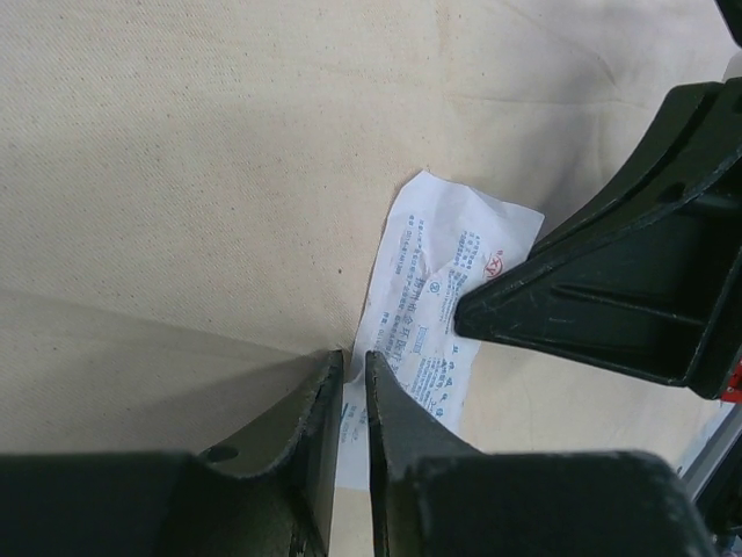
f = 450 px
How long is a straight line from the fingertips to the printed gauze packet near column 449, row 238? (Unit: centimetres) No need to be exact. 5
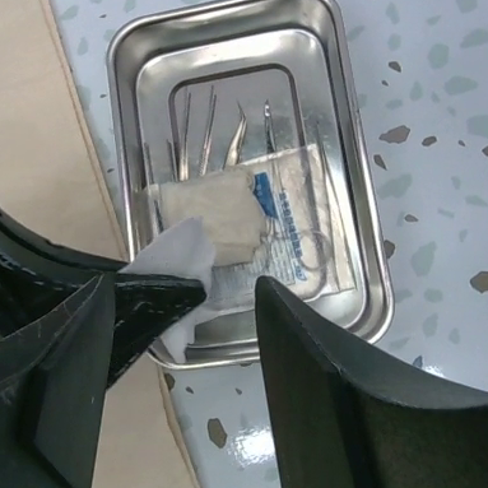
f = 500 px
How long is a straight line from the fingertips to the small rectangular steel tray near column 268, row 45? (Unit: centimetres) No need to be exact. 28
